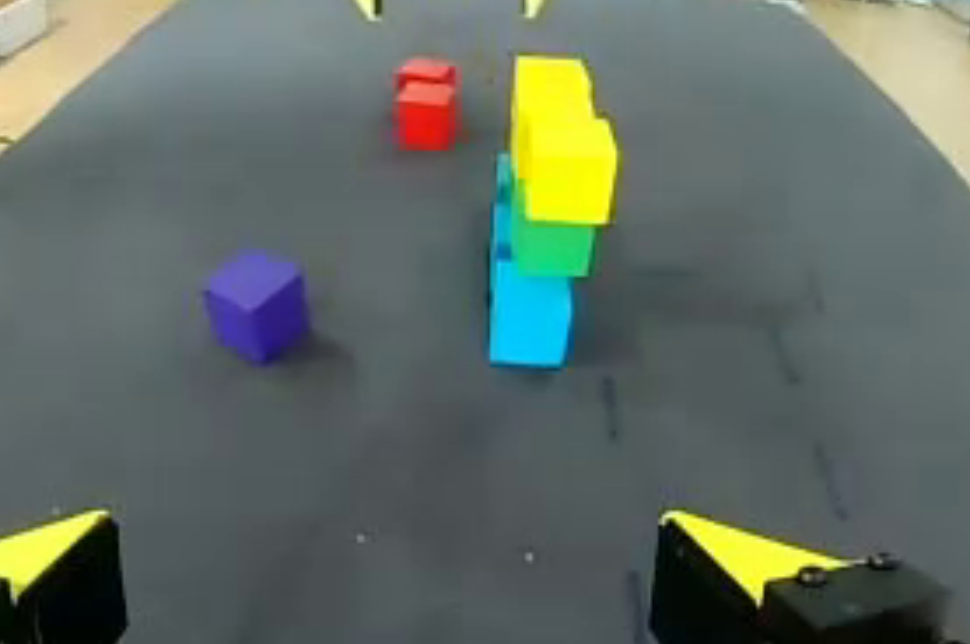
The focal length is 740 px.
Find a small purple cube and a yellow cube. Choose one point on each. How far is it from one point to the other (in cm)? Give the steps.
Small purple cube: at (257, 292), depth: about 28.4 cm
Yellow cube: at (569, 176), depth: about 25.7 cm
Difference in the image plane: about 12.3 cm
Depth difference = 28.4 - 25.7 = 2.7 cm
Total distance = sqrt(difference in the image plane^2 + depth difference^2) = sqrt(12.3^2 + 2.7^2) = 12.6 cm
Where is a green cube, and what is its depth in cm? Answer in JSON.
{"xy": [544, 246], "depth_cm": 27.2}
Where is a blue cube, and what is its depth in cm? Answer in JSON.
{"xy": [527, 323], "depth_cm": 28.5}
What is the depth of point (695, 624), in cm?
8.8
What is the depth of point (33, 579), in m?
0.073
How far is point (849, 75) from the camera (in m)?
0.573
